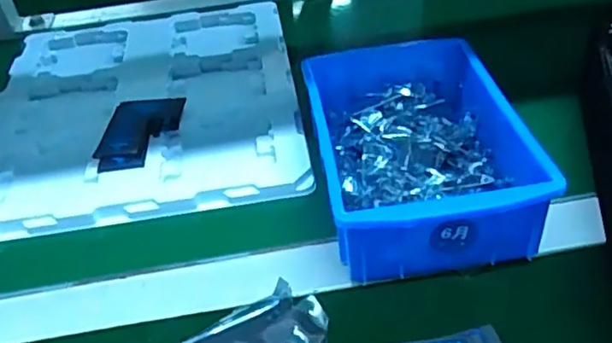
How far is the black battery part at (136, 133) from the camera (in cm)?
51.4
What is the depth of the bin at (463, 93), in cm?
43.7
